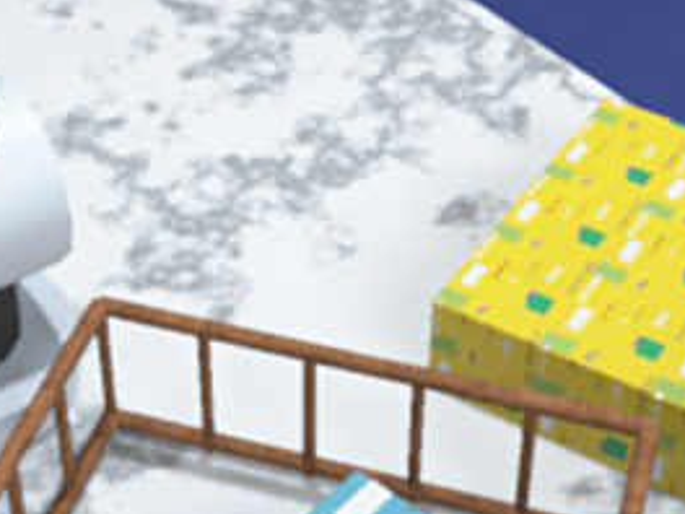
The spot at pixel (79, 190) farther than the spot at pixel (19, 364) by? Report lengths in centimeters. Round it. Write numbers in words. -> fifteen centimetres
The spot at pixel (73, 14) farther than the spot at pixel (561, 227) by? Report lengths in centimeters. Round it. Write numbers in words. -> twenty-five centimetres
More than 65 centimetres between the camera and the spot at pixel (125, 356)? (Y/N) -> Y
Camera distance of the spot at pixel (434, 310)? Report lengths in centimeters. Round it. Write numbers in words. -> eighty-eight centimetres
i need the depth for the spot at pixel (548, 292)
Report lengths in centimeters. Round it. Write numbers in words. -> eighty-eight centimetres
